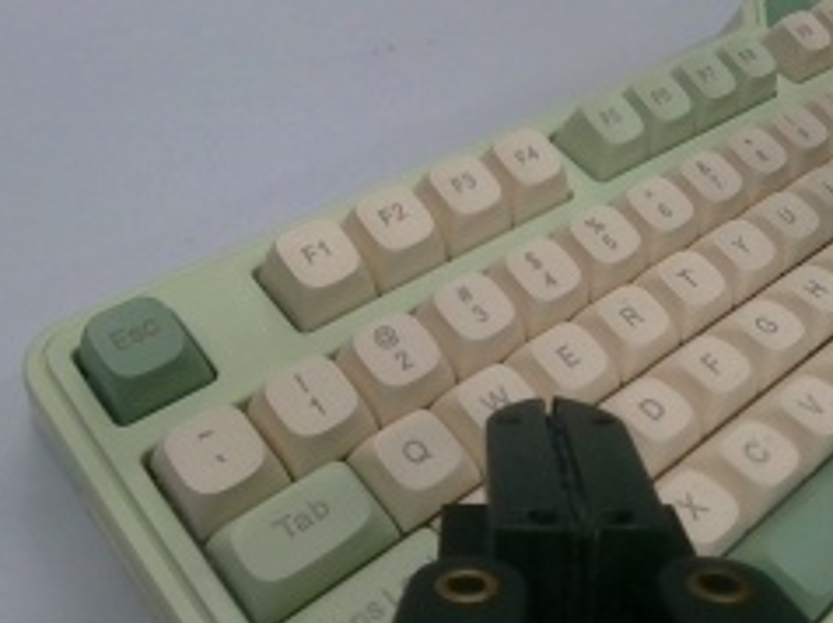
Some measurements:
Before I do anything, I need to know how wide the green Esc key at pixel (141, 358) is. A rough figure will do. Reply in plain English.
Roughly 2 centimetres.
What's the distance between the keyboard at pixel (684, 257) and the green Esc key at pixel (141, 358)? A rough figure will do. Reply in plain English.
They're about 12 centimetres apart.
Which one's further back, the green space bar at pixel (831, 526) or the keyboard at pixel (684, 257)? Reply in plain English.
The keyboard lies farther out.
